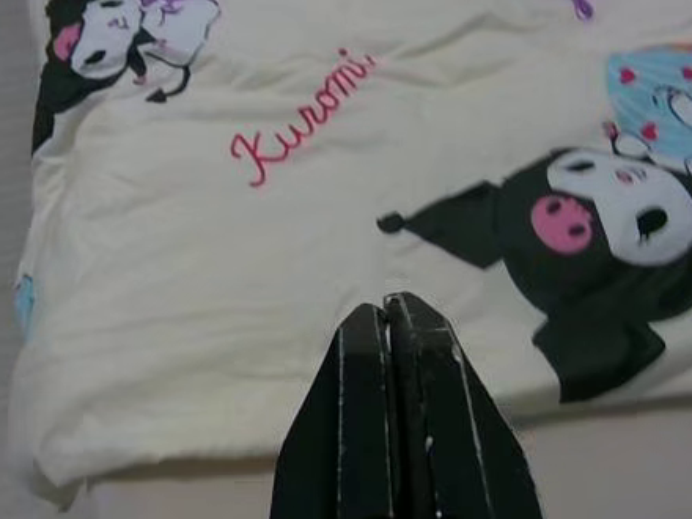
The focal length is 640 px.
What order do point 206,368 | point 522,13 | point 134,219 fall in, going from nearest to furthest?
point 206,368 → point 134,219 → point 522,13

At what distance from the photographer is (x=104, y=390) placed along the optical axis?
0.380m

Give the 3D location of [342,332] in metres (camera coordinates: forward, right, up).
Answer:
(0.092, -0.001, -0.010)

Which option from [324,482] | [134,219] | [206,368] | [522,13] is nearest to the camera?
[324,482]

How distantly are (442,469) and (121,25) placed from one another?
53.6cm

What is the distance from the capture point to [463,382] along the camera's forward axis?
8.0cm

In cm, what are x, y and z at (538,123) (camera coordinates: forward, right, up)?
(43.9, 13.1, 9.2)

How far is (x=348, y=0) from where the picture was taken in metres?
0.521

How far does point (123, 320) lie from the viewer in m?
0.389

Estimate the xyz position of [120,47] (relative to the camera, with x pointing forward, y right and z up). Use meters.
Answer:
(0.511, -0.180, 0.168)

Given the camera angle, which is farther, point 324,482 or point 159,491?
point 159,491

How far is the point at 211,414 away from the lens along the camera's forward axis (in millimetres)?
363

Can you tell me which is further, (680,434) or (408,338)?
(680,434)

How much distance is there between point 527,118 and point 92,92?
0.328 meters

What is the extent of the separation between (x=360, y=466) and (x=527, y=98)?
42.6cm

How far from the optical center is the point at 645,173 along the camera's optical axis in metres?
0.405

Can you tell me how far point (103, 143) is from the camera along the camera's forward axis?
1.524 ft

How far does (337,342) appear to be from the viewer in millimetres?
90

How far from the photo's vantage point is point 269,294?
0.386m

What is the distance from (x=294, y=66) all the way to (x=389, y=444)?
446 millimetres

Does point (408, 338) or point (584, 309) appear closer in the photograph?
point (408, 338)

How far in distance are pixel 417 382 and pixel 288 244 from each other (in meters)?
0.328

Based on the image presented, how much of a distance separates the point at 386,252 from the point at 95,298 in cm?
18.2
